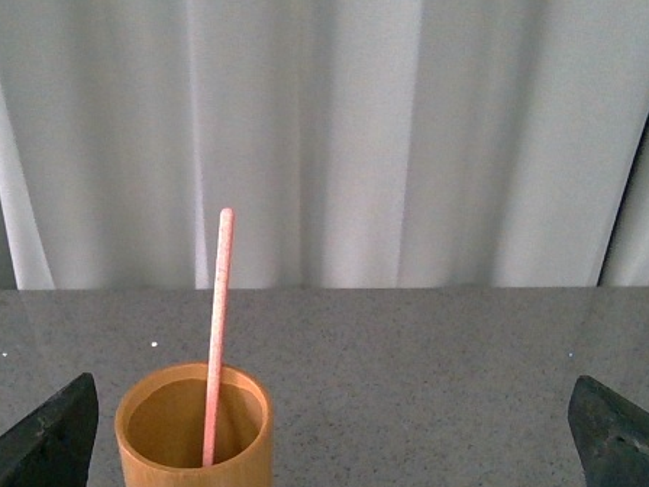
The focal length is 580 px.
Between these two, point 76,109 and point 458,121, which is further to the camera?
point 458,121

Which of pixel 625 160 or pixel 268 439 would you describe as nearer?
pixel 268 439

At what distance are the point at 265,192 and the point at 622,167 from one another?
370 mm

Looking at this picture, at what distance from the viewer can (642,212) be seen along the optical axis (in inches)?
25.83

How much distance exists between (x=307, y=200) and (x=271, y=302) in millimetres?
117

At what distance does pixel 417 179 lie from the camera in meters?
0.596

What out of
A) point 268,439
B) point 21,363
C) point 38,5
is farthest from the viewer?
point 21,363

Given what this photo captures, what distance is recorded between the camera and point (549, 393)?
0.521 m

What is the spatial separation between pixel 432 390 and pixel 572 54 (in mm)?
340

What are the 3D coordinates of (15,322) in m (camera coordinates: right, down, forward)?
(-0.323, 0.082, 0.573)

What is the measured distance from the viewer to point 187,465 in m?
0.352

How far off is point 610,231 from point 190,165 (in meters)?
0.465

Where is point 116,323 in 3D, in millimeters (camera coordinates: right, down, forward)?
(-215, 83, 579)

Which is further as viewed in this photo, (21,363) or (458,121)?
(458,121)

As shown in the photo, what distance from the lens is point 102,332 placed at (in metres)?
0.566

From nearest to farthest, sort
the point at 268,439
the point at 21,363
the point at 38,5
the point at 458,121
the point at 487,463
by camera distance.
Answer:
1. the point at 268,439
2. the point at 487,463
3. the point at 38,5
4. the point at 21,363
5. the point at 458,121

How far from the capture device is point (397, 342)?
574 mm

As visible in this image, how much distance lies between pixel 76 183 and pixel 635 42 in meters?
0.552

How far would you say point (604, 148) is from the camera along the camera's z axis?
0.610 m

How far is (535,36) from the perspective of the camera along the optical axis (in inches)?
22.08

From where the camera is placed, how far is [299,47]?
54.2 cm

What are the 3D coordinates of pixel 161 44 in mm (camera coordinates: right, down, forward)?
(-153, -187, 535)

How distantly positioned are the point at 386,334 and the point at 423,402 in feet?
0.324
